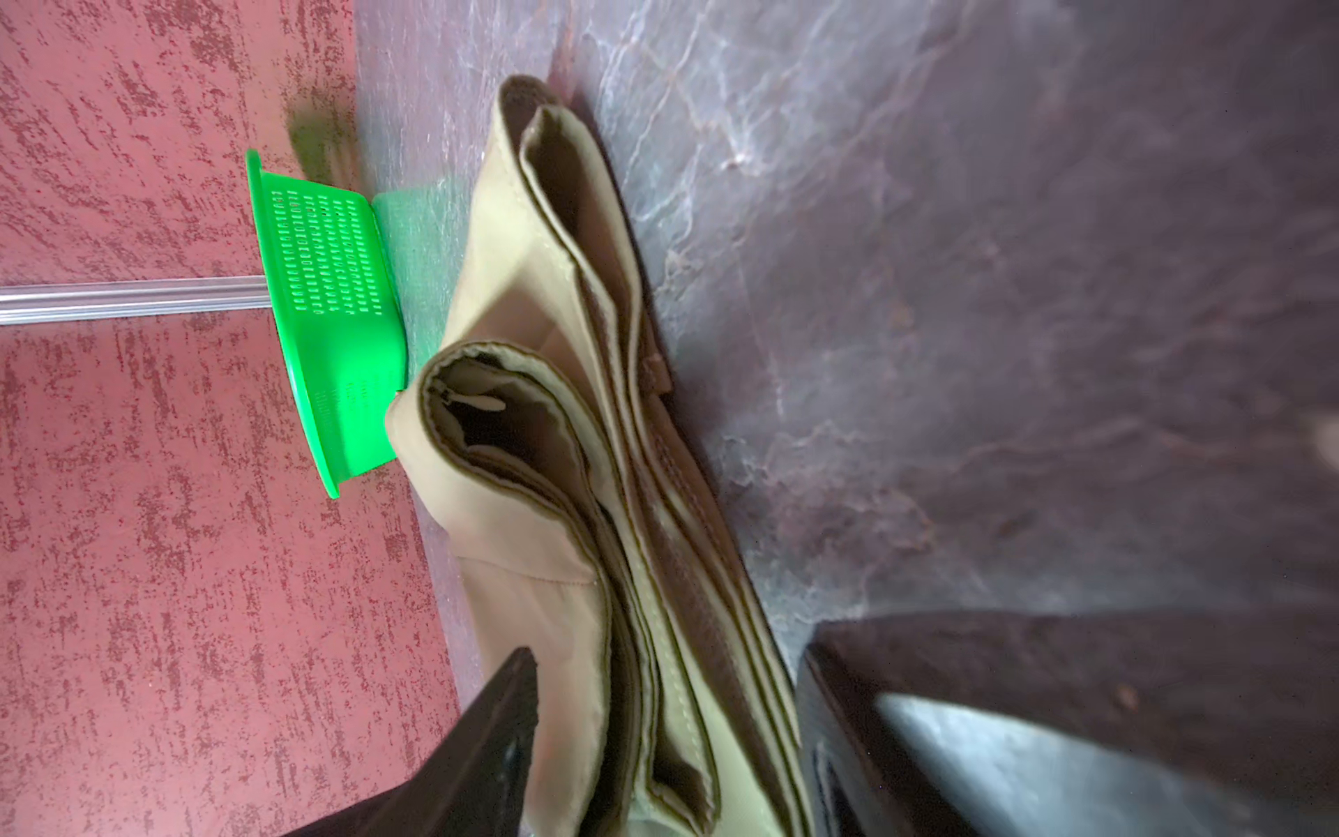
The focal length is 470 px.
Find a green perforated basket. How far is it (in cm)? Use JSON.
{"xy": [328, 277], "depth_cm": 44.4}
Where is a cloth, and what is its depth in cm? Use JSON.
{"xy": [583, 498], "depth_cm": 12.6}
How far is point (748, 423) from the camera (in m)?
0.098
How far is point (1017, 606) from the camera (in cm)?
6.3
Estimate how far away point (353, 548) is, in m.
0.729
